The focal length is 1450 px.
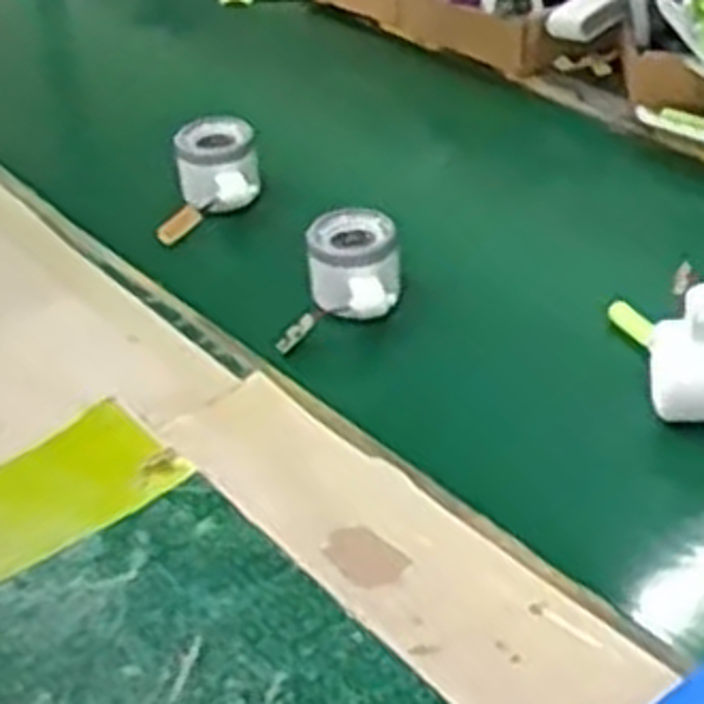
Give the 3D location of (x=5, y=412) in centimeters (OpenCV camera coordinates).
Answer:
(-21.0, 3.6, 88.5)

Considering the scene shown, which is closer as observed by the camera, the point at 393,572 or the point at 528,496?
the point at 393,572

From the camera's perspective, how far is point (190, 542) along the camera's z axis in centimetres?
77.2

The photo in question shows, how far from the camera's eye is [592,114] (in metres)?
1.177

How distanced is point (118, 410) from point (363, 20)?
65.2cm

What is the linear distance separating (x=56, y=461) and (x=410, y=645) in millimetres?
252

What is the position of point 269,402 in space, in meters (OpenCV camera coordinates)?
(-0.049, 0.030, 0.872)

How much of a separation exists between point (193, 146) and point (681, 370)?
0.419 m

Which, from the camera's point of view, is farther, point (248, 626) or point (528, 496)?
point (528, 496)

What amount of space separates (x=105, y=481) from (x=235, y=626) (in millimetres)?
138

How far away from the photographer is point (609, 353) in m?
1.259

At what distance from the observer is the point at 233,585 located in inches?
29.39

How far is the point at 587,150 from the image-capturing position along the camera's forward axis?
127.1 cm

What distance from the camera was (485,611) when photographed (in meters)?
0.712

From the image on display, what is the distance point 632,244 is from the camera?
119.0 centimetres

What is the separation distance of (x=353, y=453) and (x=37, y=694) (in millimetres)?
220

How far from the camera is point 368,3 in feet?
4.486

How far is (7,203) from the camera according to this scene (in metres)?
1.088

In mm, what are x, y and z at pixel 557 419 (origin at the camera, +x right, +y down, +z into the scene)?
(180, 58, 1276)

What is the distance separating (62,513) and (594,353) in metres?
0.595
